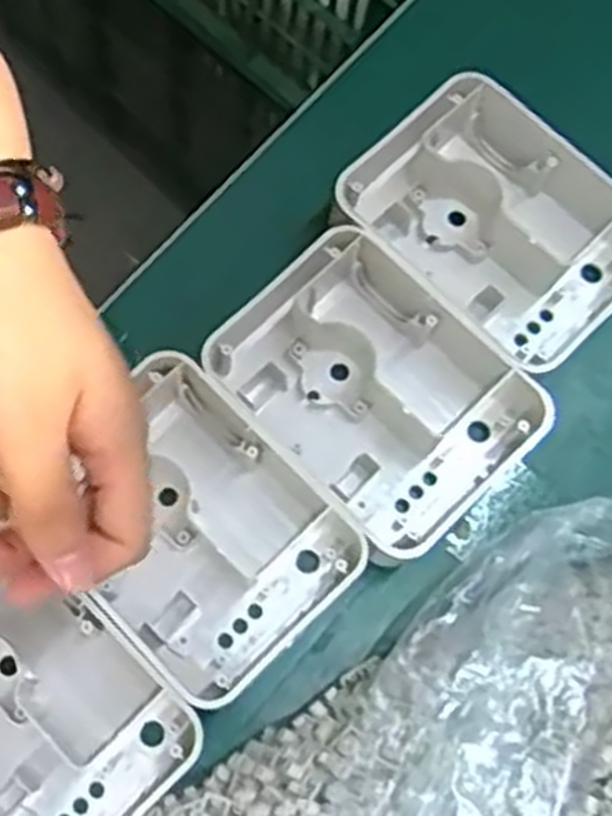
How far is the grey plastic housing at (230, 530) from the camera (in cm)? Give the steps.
Edges: (135, 367), (350, 585)
Real size: about 13.1 cm
Size in pixels = sqrt((350 - 135)^2 + (585 - 367)^2) = 306 px
Focal length: about 980 px
Distance from the camera = focal length * real size / size in pixels = 980 * 13.1 / 306 = 42.0 cm
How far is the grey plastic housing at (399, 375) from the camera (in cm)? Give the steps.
Edges: (279, 275), (479, 499)
Real size: about 13.2 cm
Size in pixels = sqrt((479 - 279)^2 + (499 - 275)^2) = 300 px
Distance from the camera = focal length * real size / size in pixels = 980 * 13.2 / 300 = 43.1 cm
